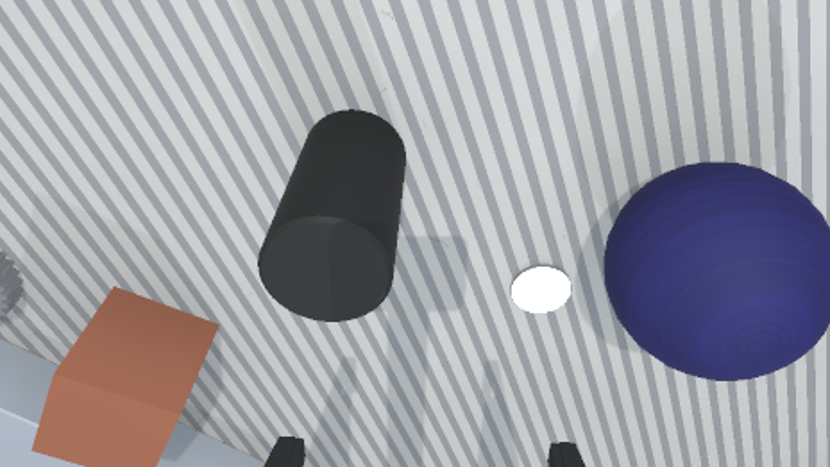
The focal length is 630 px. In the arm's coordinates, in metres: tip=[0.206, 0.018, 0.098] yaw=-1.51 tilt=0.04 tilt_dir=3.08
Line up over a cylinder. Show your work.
Cylinder: at (337, 220)
Where the gripper would land: (434, 184)
Error right in the picture ≈ -0.022 m
Error up in the picture ≈ 0.027 m (measured parallel to the ground, though from here the point appears below the landing spot)
Picture right, in the arm's axes = (cos(yaw), sin(yaw)) = (cos(-1.51), sin(-1.51)) = (0.061, -0.998)
Picture up, in the arm's axes = (-sin(yaw), cos(yaw)) = (0.998, 0.061)
Move = error right * picture right + error up * picture up = -0.022 * (0.061, -0.998) + 0.027 * (0.998, 0.061) = (0.026, 0.024) m
New position = tip + move = (0.206, 0.018) + (0.026, 0.024) = (0.232, 0.042) m
Length of the move = sqrt(0.026^2 + 0.024^2) = 0.035 m
Already lined up (within 0.02 m)? 0.035 >= 0.02, so no
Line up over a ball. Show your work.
Ball: at (723, 271)
Where the gripper would land: (434, 184)
Error right in the picture ≈ 0.077 m
Error up in the picture ≈ 0.011 m (measured parallel to the ground, though from here the point appears below the landing spot)
Picture right, in the arm's axes = (cos(yaw), sin(yaw)) = (cos(-1.51), sin(-1.51)) = (0.061, -0.998)
Picture up, in the arm's axes = (-sin(yaw), cos(yaw)) = (0.998, 0.061)
Move = error right * picture right + error up * picture up = 0.077 * (0.061, -0.998) + 0.011 * (0.998, 0.061) = (0.016, -0.076) m
New position = tip + move = (0.206, 0.018) + (0.016, -0.076) = (0.222, -0.058) m
Length of the move = sqrt(0.016^2 + (-0.076)^2) = 0.078 m
Already lined up (within 0.02 m)? 0.078 >= 0.02, so no
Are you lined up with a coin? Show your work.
Coin: at (541, 288)
Where the gripper would land: (434, 184)
Error right in the picture ≈ 0.042 m
Error up in the picture ≈ -0.044 m
Picture right, in the arm's axes = (cos(yaw), sin(yaw)) = (cos(-1.51), sin(-1.51)) = (0.061, -0.998)
Picture up, in the arm's axes = (-sin(yaw), cos(yaw)) = (0.998, 0.061)
Move = error right * picture right + error up * picture up = 0.042 * (0.061, -0.998) + (-0.044) * (0.998, 0.061) = (-0.041, -0.045) m
New position = tip + move = (0.206, 0.018) + (-0.041, -0.045) = (0.165, -0.027) m
Length of the move = sqrt((-0.041)^2 + (-0.045)^2) = 0.061 m
Lined up (within 0.02 m)? 0.061 >= 0.02, so no
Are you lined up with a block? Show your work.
Block: at (124, 385)
Where the gripper would land: (434, 184)
Error right in the picture ≈ -0.105 m
Error up in the picture ≈ -0.059 m
Picture right, in the arm's axes = (cos(yaw), sin(yaw)) = (cos(-1.51), sin(-1.51)) = (0.061, -0.998)
Picture up, in the arm's axes = (-sin(yaw), cos(yaw)) = (0.998, 0.061)
Move = error right * picture right + error up * picture up = -0.105 * (0.061, -0.998) + (-0.059) * (0.998, 0.061) = (-0.065, 0.101) m
New position = tip + move = (0.206, 0.018) + (-0.065, 0.101) = (0.141, 0.119) m
Length of the move = sqrt((-0.065)^2 + 0.101^2) = 0.120 m
Lined up (within 0.02 m)? 0.120 >= 0.02, so no
